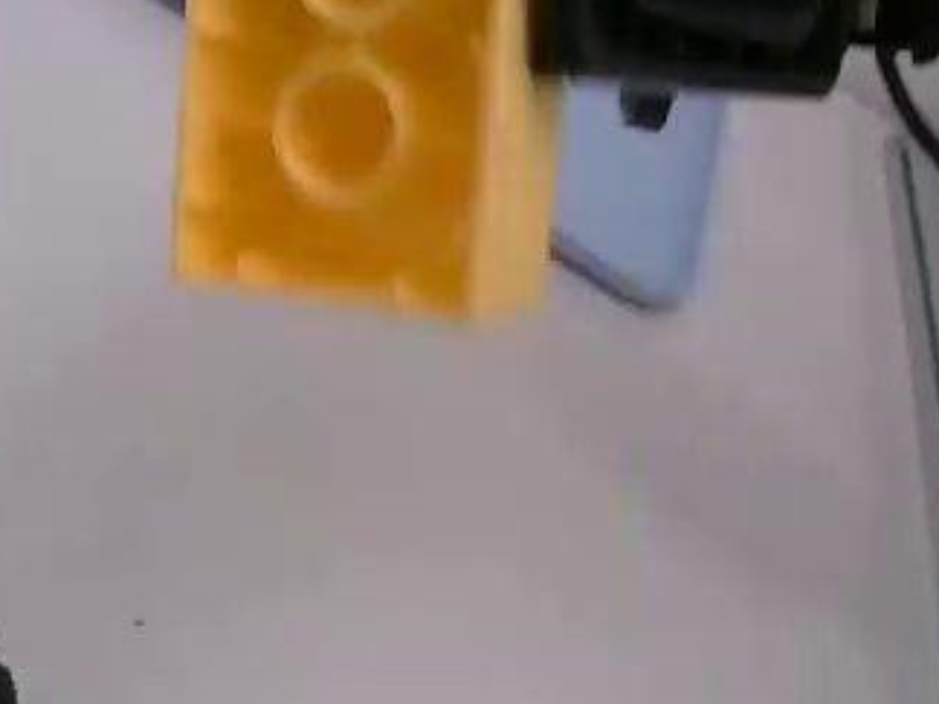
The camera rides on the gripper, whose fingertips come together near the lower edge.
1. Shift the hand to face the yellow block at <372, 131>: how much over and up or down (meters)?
0.015m to the left and 0.038m up.
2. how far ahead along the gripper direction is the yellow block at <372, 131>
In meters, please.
0.026m.
